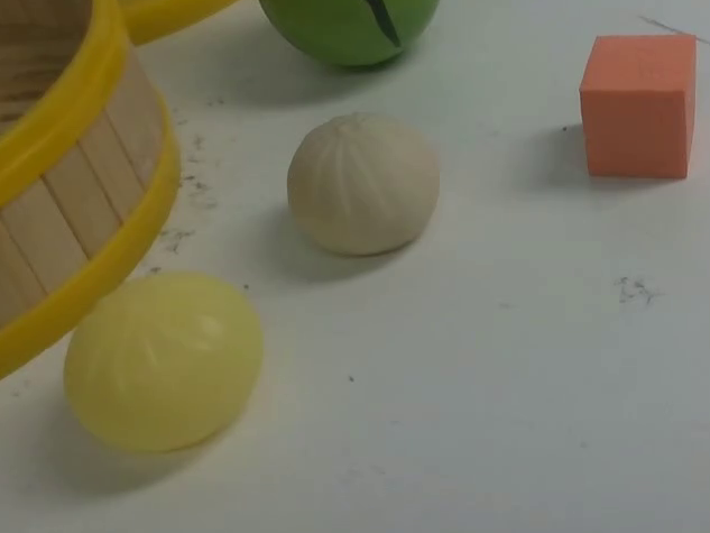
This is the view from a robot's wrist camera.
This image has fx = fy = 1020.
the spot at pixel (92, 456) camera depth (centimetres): 31.4
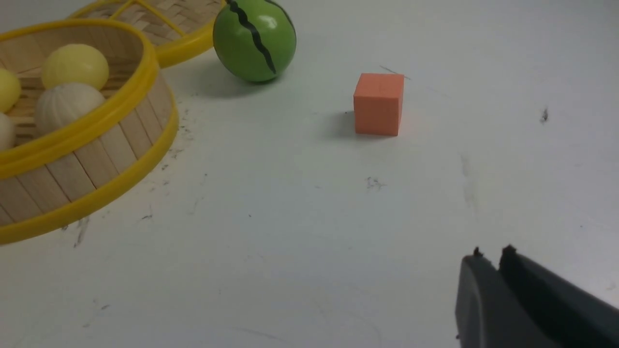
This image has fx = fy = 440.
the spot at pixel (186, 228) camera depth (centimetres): 30.5
